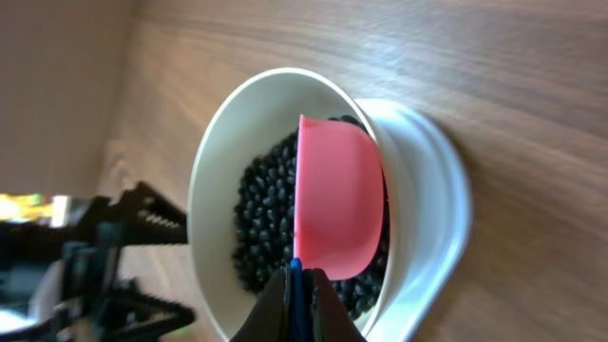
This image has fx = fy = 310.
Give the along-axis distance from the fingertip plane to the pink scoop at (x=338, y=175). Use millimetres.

41 mm ahead.

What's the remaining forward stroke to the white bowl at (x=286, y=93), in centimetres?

That'd be 13.2 cm.

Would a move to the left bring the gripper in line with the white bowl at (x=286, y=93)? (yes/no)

Yes

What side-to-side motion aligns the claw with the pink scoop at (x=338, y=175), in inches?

For the pink scoop at (x=338, y=175): 0.6 in to the right.

